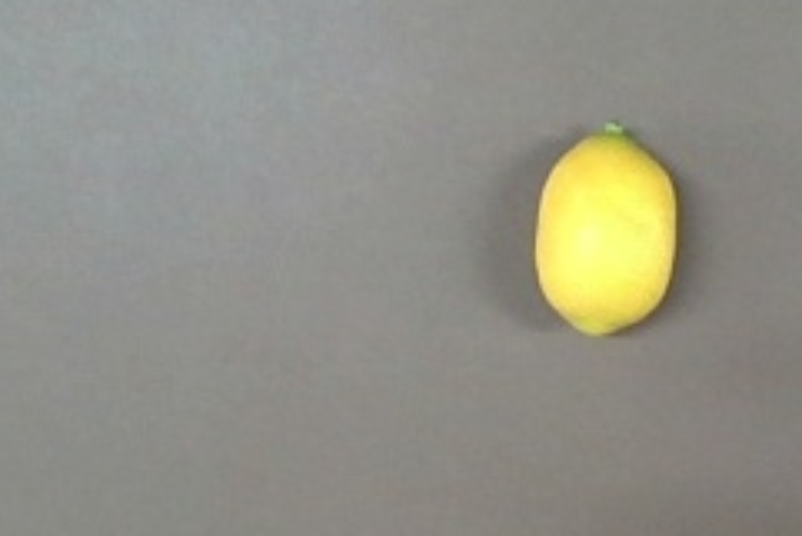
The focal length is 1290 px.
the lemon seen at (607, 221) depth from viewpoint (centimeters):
55.0
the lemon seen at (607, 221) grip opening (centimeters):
5.9
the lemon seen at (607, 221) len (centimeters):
9.1
